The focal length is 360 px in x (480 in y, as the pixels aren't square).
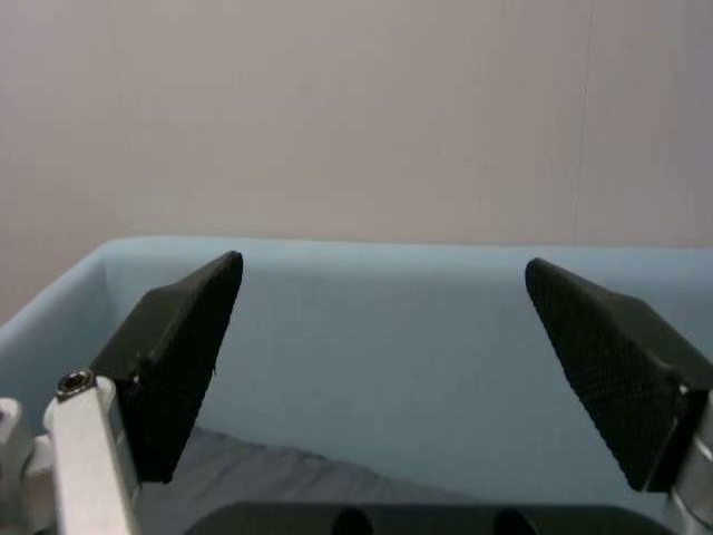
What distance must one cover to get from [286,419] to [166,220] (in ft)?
1.744

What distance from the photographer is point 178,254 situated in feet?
2.983

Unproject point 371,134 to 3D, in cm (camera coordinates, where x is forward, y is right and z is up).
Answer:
(77.7, 3.9, 21.9)

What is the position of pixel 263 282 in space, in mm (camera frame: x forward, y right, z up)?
(833, -207, -22)

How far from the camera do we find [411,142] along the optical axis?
2.473ft

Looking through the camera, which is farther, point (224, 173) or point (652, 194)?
point (224, 173)

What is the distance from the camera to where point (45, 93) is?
3.405ft

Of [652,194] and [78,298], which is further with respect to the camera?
[78,298]

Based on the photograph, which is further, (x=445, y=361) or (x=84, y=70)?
(x=84, y=70)

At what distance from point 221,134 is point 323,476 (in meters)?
0.655

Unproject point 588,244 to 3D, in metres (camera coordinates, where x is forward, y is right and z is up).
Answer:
(0.686, 0.450, 0.036)

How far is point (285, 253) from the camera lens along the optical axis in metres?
0.813

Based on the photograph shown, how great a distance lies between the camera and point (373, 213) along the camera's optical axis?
0.813 meters

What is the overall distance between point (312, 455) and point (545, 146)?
0.710 meters

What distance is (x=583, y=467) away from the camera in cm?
67.3

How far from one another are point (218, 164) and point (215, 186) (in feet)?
0.149

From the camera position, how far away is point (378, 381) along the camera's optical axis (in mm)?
785

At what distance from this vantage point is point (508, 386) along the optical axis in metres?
0.691

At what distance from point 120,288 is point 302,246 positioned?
1.774 feet

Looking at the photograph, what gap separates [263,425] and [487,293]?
604 mm

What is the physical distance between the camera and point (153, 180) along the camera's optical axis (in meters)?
0.983
